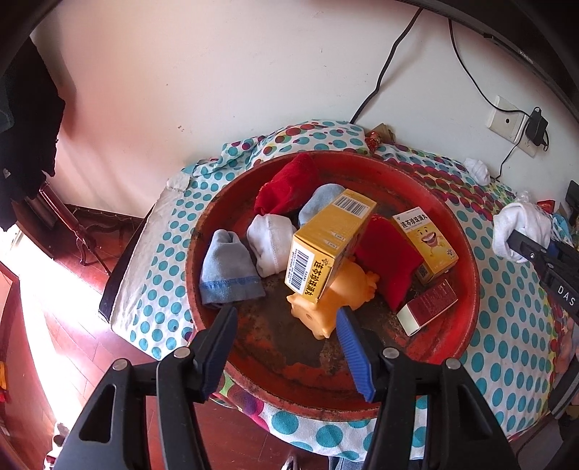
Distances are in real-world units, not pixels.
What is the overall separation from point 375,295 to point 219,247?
0.165 meters

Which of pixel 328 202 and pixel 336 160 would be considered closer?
pixel 328 202

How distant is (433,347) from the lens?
0.179 meters

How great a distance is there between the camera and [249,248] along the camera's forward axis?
0.771 ft

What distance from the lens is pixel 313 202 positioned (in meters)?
0.233

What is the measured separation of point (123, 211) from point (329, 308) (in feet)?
4.229

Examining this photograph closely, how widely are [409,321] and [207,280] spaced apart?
0.195 metres

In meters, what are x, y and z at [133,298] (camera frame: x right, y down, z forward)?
(-0.321, 0.102, 0.380)

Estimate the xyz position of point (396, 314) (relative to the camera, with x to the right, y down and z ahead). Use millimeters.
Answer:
(115, 67, 204)

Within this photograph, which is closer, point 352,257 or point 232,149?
point 352,257

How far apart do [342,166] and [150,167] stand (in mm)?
689

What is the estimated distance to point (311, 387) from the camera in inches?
6.75

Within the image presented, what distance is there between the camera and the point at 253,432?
566 mm

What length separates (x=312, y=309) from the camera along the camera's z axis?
16.8 centimetres

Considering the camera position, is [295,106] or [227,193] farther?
[295,106]

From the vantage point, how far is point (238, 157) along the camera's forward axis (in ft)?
1.678

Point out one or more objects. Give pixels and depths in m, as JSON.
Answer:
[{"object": "orange toy pig", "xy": [340, 293], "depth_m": 0.180}, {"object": "round red basket", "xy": [467, 289], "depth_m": 0.184}, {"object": "small dark red box", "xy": [427, 307], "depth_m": 0.176}]

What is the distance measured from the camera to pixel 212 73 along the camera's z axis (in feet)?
1.159
